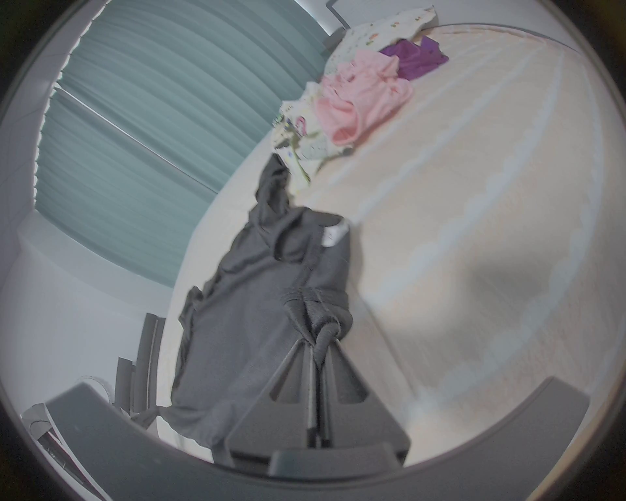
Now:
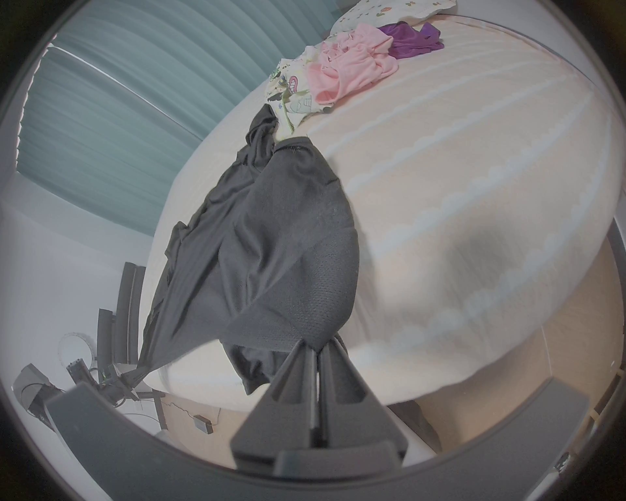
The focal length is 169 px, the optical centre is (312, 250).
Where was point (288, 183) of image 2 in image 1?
[320, 270]
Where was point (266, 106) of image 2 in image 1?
[274, 155]
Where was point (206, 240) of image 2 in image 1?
[220, 319]
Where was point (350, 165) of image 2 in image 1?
[403, 229]
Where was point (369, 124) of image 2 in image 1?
[411, 164]
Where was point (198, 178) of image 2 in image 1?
[212, 237]
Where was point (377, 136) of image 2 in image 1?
[429, 181]
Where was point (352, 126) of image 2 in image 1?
[388, 169]
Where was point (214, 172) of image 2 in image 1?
[226, 231]
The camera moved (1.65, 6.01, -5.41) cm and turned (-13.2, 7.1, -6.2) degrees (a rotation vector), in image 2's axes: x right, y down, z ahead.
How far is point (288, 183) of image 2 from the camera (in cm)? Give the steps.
Match in image 1: (320, 270)
Lens distortion: small
Without the rotation = (320, 270) rotated by (13.2, -7.1, 6.2) degrees = (299, 231)
Disparity in y = 231 - 183 = 48 px
Pixels from centre = 231 - 250 = -19 px
Depth = (focal length * move down - pixels from centre * move ahead) / disparity = (169 * 6.01 - (-19) * (-5.41)) / 48 = (1015.69 - 102.79) / 48 = 912.9 / 48 = 19.0 cm
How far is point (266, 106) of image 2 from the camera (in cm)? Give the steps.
Match in image 1: (274, 155)
Lens distortion: too large to triangulate
Depth by eye: about 28.0 cm
